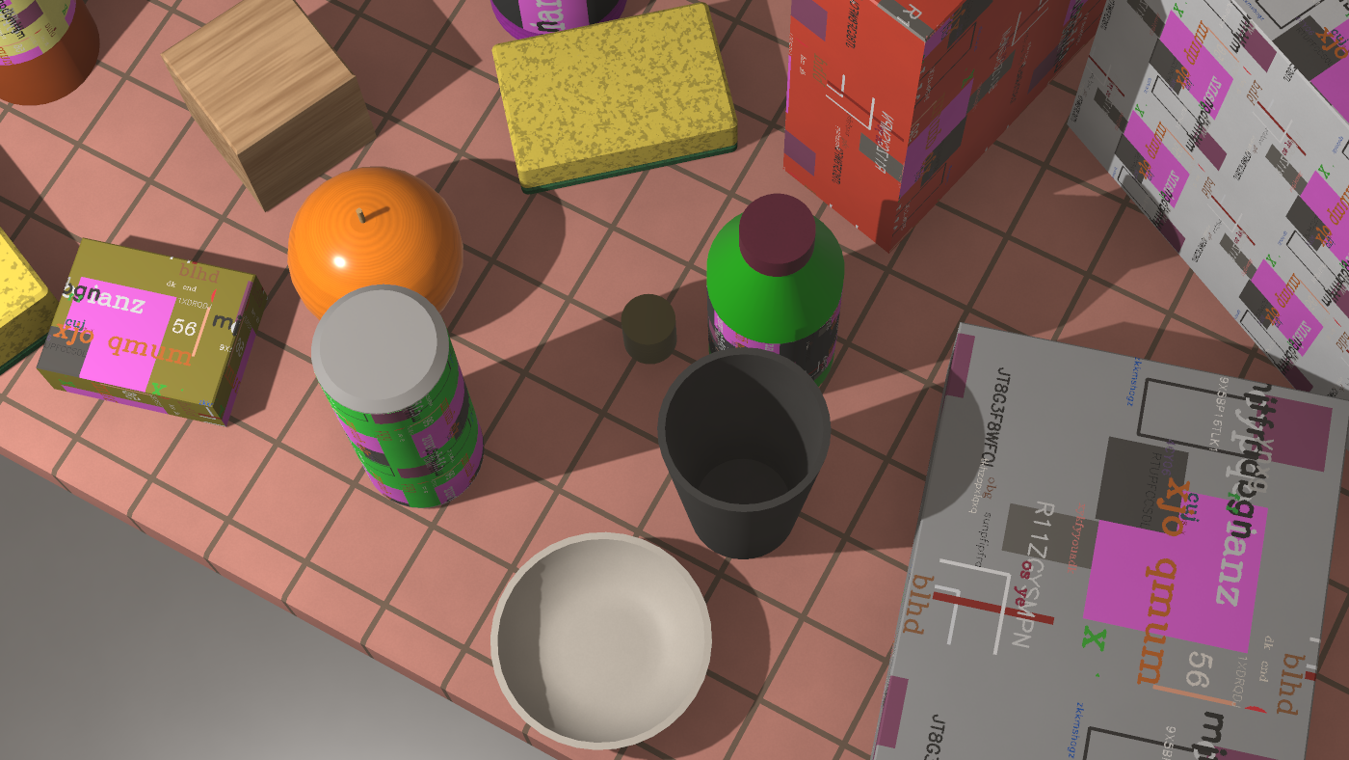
Please tell me the depth of the cap as seen from the camera.
1: 406.9 centimetres 2: 250.0 centimetres 3: 94.4 centimetres 4: 153.6 centimetres
3: 94.4 centimetres
Along the viewing direction, how far away is the bottle located at [777, 284]?
1: 18.4 centimetres 2: 39.7 centimetres 3: 85.7 centimetres 4: 8.5 centimetres
3: 85.7 centimetres
how long the sponge located at [616, 97] is?
1: 1.5 centimetres 2: 2.8 centimetres 3: 5.3 centimetres 4: 10.1 centimetres
4: 10.1 centimetres
